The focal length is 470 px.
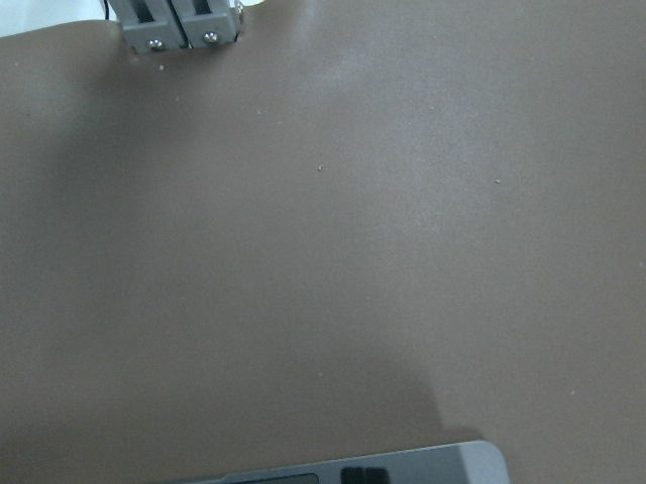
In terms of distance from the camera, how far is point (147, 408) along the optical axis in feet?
0.752

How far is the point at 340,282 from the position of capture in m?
0.245

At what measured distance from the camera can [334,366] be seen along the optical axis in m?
0.233

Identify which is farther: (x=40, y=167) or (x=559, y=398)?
(x=40, y=167)

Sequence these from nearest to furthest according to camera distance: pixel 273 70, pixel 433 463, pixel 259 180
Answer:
pixel 433 463 → pixel 259 180 → pixel 273 70

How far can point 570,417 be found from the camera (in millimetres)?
223

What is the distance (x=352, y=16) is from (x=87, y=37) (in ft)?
0.553

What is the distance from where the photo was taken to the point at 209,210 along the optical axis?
259 millimetres

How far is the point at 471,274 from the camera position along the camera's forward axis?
24.5cm

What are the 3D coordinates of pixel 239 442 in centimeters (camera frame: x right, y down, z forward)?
(-4.0, 9.7, 22.3)

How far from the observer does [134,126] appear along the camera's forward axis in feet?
0.906

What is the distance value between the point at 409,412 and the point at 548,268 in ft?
0.343

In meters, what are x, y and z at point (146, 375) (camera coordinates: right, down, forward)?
(-0.089, 0.068, 0.234)

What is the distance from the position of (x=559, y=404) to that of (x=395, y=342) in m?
0.083

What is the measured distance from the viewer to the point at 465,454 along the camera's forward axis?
21.2 cm

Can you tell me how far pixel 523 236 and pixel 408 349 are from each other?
0.287 feet

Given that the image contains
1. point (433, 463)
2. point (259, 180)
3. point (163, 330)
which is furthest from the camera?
point (259, 180)

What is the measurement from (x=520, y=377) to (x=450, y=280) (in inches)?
2.25

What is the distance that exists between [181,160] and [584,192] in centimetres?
22.7

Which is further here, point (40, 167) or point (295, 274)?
point (40, 167)

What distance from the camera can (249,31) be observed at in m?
0.290

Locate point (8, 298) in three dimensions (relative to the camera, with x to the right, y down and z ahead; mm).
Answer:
(-168, 31, 248)

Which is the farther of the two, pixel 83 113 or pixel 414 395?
pixel 83 113
